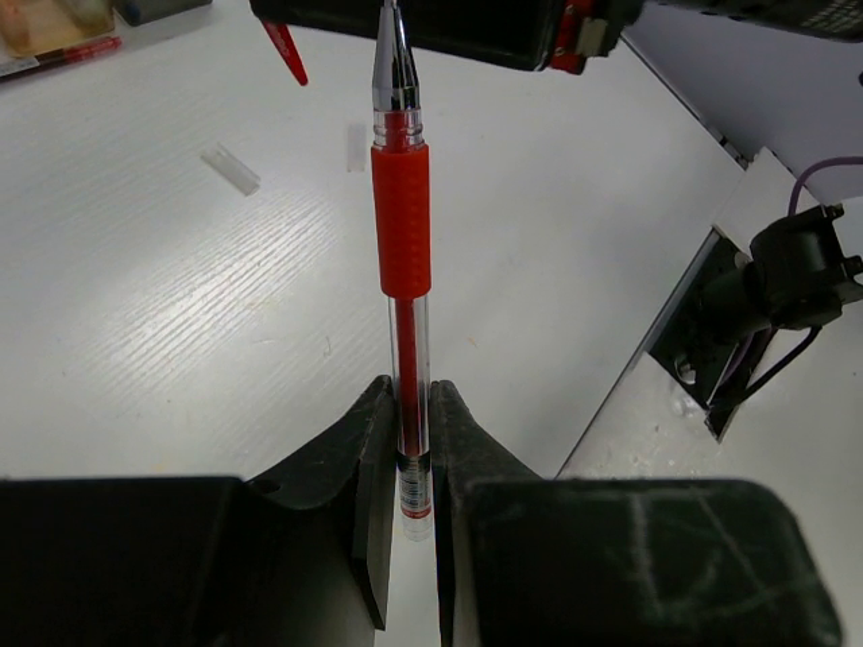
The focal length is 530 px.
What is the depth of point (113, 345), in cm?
32.0
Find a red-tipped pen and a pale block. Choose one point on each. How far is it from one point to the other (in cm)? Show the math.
Red-tipped pen: pixel (68, 55), depth ≈ 36.6 cm
Pale block: pixel (231, 170), depth ≈ 38.6 cm
Gap across the image ≈ 13.0 cm
Depth gap = 38.6 − 36.6 = 2.0 cm
Distance = √(gap across the image² + depth gap²) = √(13.0² + 2.0²) = 13.2 cm
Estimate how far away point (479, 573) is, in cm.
3.4
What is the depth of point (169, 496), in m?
0.034
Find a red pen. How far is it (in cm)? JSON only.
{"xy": [402, 216], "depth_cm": 10.1}
